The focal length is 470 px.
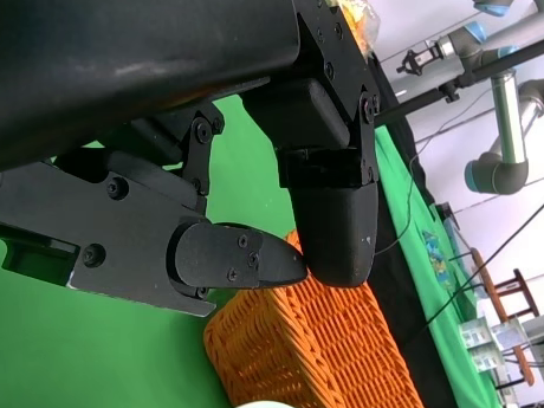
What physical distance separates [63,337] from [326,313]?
267 mm

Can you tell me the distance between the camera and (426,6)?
1676 mm

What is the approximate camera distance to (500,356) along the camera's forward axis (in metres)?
0.928

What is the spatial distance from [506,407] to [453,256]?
457 mm

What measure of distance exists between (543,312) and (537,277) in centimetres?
14.8

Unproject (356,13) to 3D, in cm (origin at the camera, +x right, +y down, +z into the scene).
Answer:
(17.6, -39.7, 94.3)

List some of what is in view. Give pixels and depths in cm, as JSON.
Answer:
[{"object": "basket", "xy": [325, 368], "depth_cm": 29.6}]

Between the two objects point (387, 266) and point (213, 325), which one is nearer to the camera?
point (213, 325)

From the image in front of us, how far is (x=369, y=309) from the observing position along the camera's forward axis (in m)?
0.457

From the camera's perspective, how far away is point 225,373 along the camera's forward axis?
33.3 centimetres

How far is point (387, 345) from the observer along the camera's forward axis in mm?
453

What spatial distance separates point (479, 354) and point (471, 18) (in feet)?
3.885

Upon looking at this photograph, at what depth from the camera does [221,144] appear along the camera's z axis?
1.586 ft

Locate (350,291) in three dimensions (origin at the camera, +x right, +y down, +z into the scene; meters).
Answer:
(0.078, 0.086, 0.455)

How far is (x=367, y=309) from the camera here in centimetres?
45.6

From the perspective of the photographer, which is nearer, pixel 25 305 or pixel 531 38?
pixel 25 305

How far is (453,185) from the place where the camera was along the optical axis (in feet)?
5.986

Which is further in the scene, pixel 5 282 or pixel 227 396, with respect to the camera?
pixel 227 396
